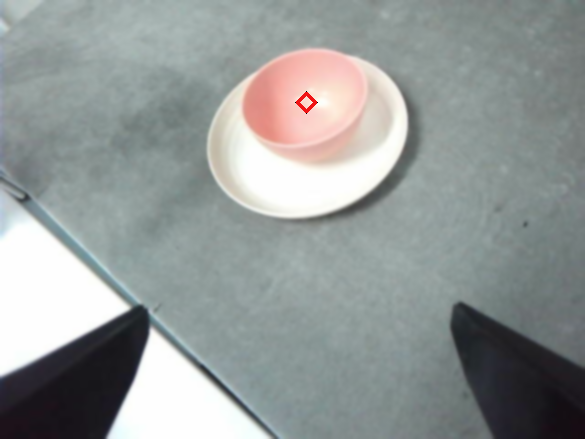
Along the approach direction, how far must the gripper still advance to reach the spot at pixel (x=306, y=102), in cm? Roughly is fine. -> 35 centimetres.
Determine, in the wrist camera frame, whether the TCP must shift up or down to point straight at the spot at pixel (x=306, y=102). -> Up.
